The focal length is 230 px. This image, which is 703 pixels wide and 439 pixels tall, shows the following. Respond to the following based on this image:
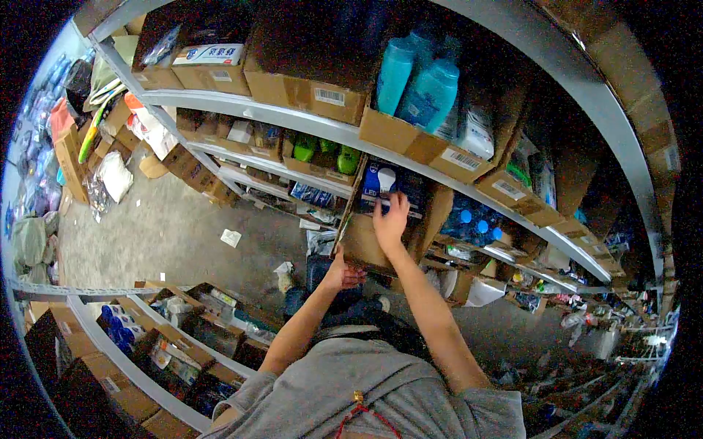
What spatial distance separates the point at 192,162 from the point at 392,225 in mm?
952

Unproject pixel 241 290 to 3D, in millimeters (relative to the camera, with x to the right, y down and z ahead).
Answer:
(-646, 389, 1252)

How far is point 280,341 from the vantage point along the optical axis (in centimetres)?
35.1

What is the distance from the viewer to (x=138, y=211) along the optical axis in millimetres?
1250

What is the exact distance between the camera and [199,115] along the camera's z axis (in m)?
0.544

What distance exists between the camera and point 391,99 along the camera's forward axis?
250mm

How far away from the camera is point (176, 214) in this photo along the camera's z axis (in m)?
1.330

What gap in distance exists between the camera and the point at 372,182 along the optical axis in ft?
1.828

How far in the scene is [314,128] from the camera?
358mm

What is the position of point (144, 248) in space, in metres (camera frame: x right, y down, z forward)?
(-1.609, 0.165, 1.249)

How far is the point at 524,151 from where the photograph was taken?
0.316 metres

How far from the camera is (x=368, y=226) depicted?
0.542m

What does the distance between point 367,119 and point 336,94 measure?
0.191 feet

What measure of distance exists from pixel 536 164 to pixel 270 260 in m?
1.369

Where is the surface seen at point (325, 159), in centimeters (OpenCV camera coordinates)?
(-5.9, -19.2, 60.9)

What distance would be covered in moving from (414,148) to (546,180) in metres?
0.294
